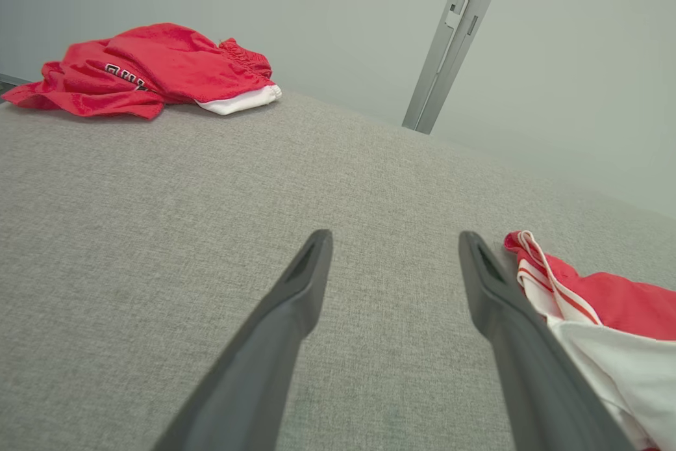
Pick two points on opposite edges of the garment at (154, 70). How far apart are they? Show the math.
Physical size: about 23.2 cm
Opposite edges: (44, 77), (268, 64)
Apparent size = sqrt((268 - 44)^2 + (77 - 64)^2) = 224 px
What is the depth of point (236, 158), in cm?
26.6
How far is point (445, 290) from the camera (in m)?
0.232
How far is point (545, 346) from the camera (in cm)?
6.7
